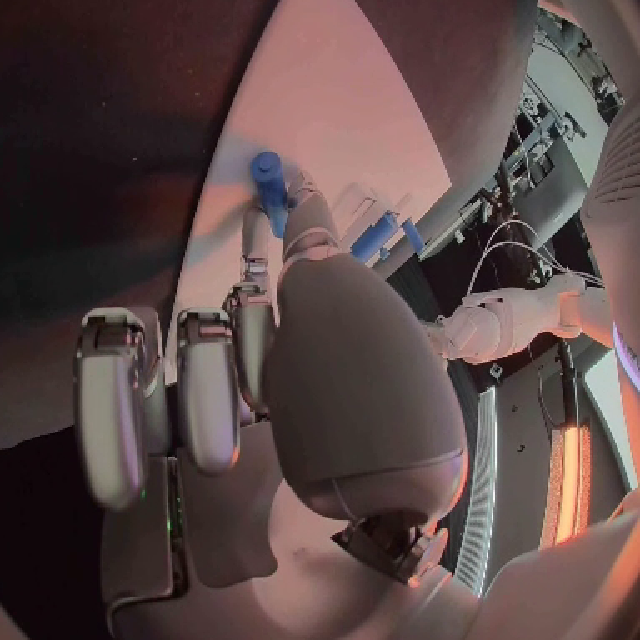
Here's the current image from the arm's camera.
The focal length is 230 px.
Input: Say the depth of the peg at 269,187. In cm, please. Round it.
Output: It's 9 cm away.
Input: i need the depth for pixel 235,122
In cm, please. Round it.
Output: About 7 cm from the camera.
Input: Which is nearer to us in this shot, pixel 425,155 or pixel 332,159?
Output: Closer: pixel 332,159
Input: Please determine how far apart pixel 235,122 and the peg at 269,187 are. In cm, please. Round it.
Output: Approximately 3 cm.
